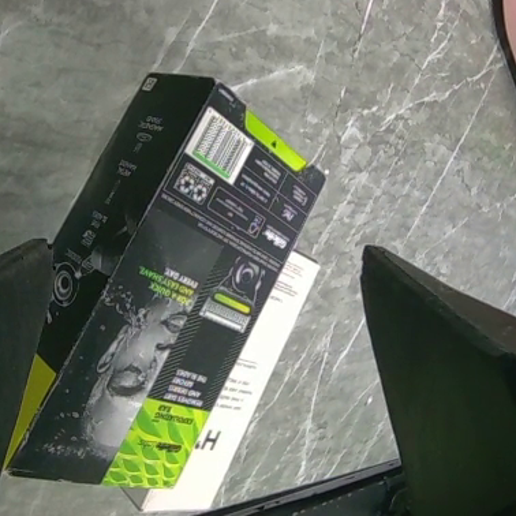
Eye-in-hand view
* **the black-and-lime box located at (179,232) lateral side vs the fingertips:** Left.
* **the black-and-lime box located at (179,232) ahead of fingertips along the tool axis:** 5.2 cm.
